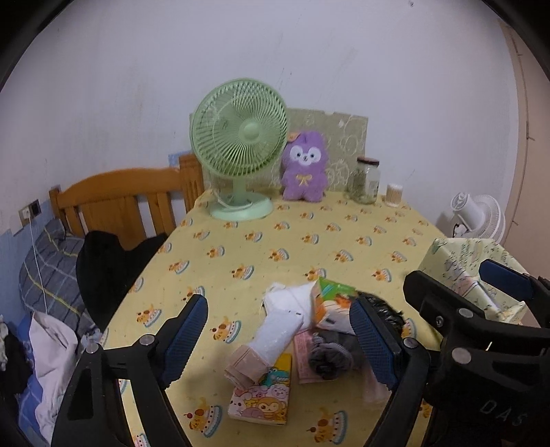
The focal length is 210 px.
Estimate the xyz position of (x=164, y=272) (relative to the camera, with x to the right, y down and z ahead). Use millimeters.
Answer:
(-194, 56, 326)

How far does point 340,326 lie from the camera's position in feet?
0.628

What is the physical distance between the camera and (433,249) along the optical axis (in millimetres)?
233

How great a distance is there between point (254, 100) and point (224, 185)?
0.393 metres

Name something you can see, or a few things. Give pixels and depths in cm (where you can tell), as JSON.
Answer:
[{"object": "small cotton-swab pot", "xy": [394, 195], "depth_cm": 60.2}, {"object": "grey rolled sock", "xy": [327, 358], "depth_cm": 16.6}, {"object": "tissue pack", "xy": [332, 304], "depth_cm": 19.6}, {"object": "green fan", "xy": [241, 151], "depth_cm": 38.4}, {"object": "glass jar", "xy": [366, 181]}, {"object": "cartoon booklet", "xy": [265, 401], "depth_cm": 14.4}]

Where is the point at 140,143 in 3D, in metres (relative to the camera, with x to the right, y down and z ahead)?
(-0.499, -0.355, 0.596)

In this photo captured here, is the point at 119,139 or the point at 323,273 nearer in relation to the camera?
the point at 323,273

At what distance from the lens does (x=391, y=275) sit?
12.80 inches

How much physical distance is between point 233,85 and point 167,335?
0.413 metres

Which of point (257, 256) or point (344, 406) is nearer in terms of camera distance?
point (344, 406)

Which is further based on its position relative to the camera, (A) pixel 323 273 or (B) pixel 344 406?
(A) pixel 323 273

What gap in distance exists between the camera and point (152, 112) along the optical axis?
0.546m

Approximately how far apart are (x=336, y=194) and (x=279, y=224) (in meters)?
0.300

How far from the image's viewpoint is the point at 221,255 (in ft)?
1.243

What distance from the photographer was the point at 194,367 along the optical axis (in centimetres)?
18.9

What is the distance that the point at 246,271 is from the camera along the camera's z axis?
1.119 feet

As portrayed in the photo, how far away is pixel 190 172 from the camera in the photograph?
64.0cm

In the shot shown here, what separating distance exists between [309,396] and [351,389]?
45 mm
